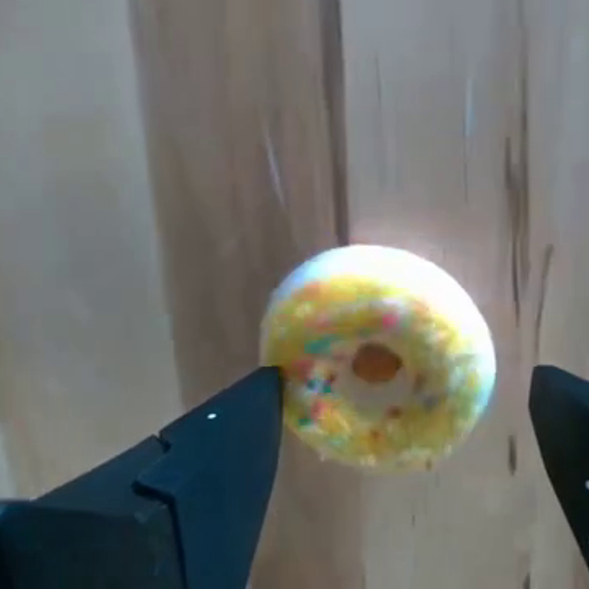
Query: Gripper needs to face the yellow mini donut at pixel (378, 377). What's the shift across and up/down? (Unit: cm)
Result: 0.7 cm left / 0.1 cm up
